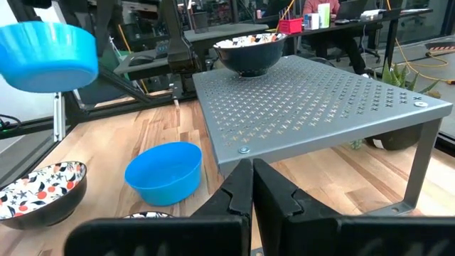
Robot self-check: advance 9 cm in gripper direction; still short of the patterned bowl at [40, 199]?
Yes.
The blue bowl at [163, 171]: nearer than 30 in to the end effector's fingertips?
Yes.
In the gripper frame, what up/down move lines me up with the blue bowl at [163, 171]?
The TCP, moving up or down in gripper coordinates to center on the blue bowl at [163, 171], needs to go 158 mm down.
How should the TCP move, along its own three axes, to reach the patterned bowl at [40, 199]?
It's 316 mm to the left, 179 mm down and 209 mm forward.
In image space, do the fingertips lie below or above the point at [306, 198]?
The fingertips appear above the point at [306, 198] in the picture.
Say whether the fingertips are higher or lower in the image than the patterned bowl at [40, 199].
The fingertips are higher in the image.
